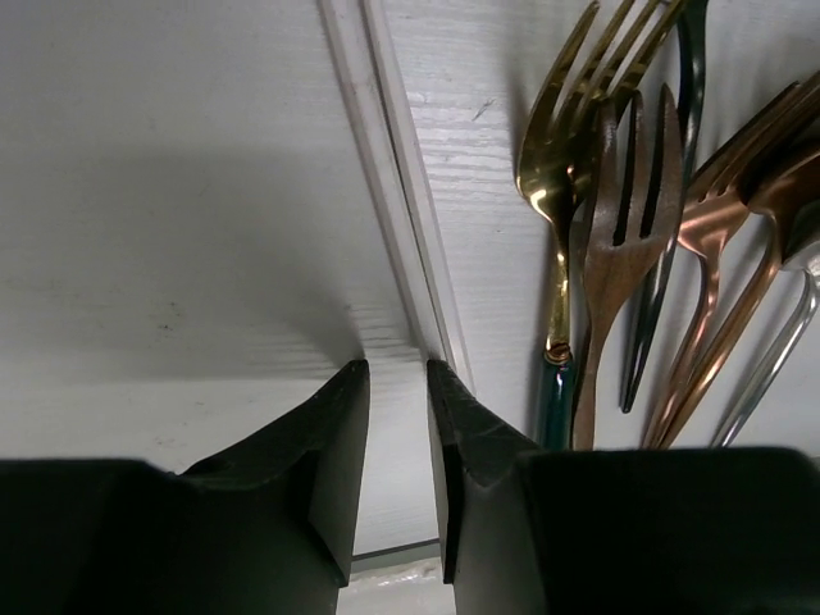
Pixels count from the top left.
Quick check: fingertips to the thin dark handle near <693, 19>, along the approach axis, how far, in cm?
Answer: 2.7 centimeters
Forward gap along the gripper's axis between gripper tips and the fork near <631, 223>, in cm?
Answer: 1.1 centimeters
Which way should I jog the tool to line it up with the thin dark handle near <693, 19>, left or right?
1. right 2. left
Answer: 1. right
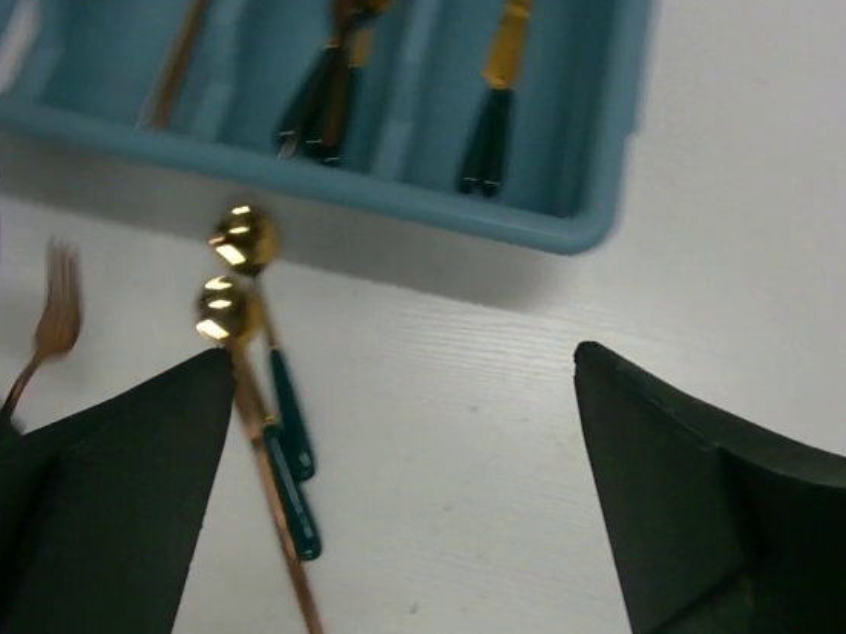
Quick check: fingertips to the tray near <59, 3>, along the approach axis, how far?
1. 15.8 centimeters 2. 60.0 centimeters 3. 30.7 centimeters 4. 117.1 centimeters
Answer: 3. 30.7 centimeters
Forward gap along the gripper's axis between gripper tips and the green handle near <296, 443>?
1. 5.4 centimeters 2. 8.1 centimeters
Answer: 2. 8.1 centimeters
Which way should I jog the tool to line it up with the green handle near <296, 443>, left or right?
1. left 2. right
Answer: 1. left
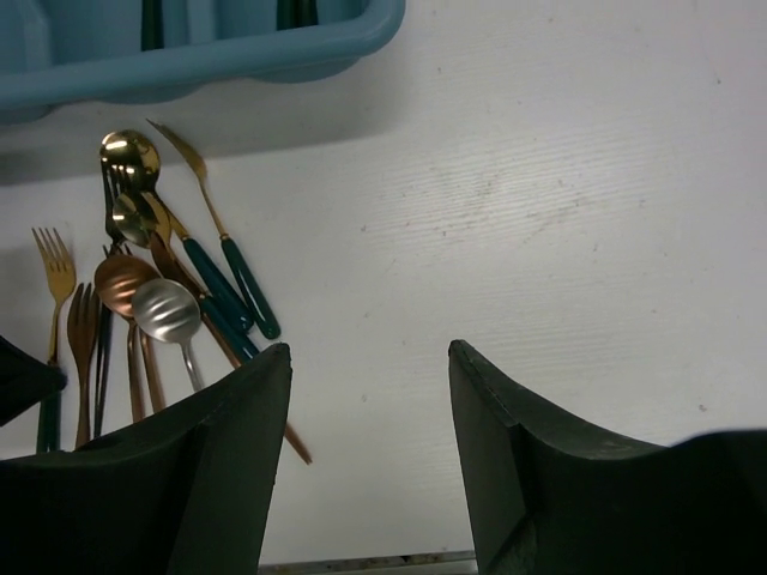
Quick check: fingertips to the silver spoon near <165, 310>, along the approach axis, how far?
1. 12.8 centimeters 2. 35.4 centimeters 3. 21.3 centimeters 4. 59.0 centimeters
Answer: 1. 12.8 centimeters
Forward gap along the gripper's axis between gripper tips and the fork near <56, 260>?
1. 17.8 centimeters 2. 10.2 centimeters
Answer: 1. 17.8 centimeters
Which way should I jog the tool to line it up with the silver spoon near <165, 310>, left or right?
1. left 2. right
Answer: 1. left
